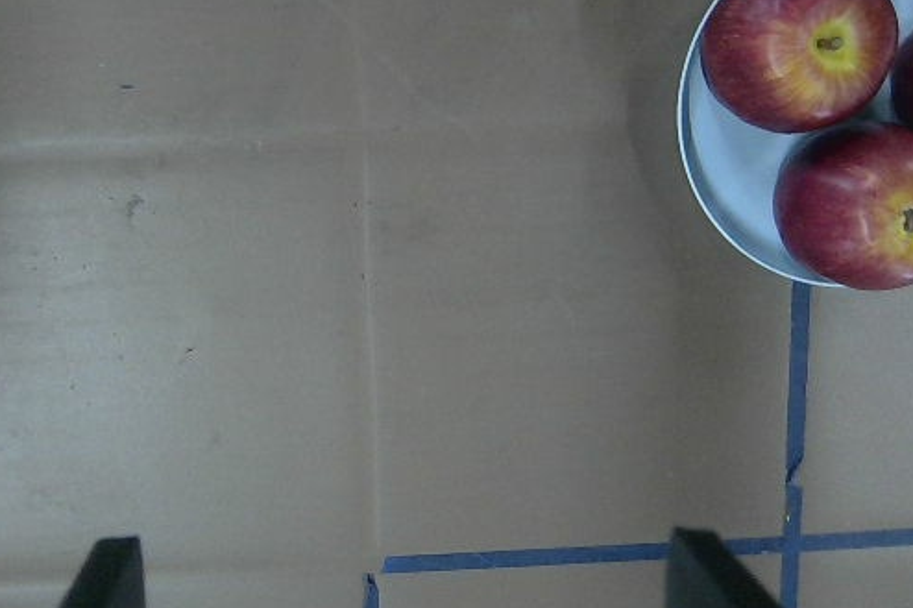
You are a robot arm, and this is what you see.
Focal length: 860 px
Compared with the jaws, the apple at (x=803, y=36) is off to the right.
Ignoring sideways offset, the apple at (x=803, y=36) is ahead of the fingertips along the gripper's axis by 9 inches.
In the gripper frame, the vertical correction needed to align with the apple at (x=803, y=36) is 5 inches up.
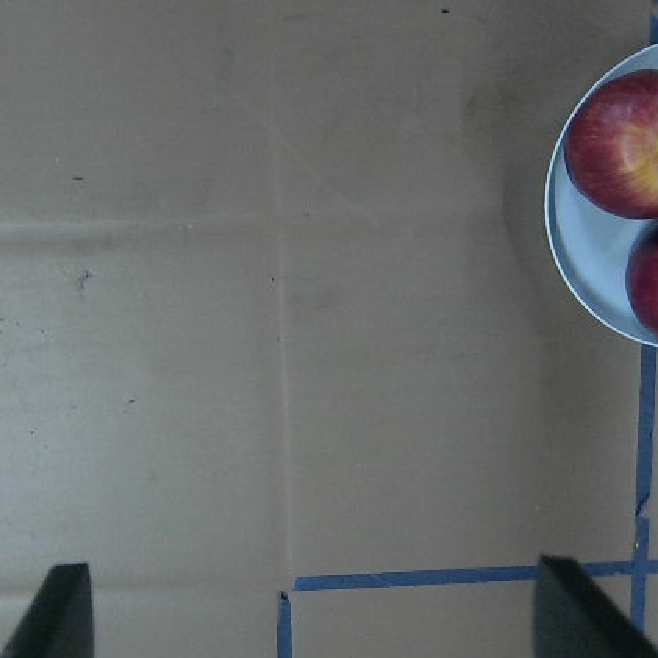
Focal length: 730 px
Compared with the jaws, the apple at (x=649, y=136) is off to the right.
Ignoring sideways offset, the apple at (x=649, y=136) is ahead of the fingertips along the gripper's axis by 9 inches.
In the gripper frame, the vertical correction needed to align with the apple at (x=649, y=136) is 5 inches up.
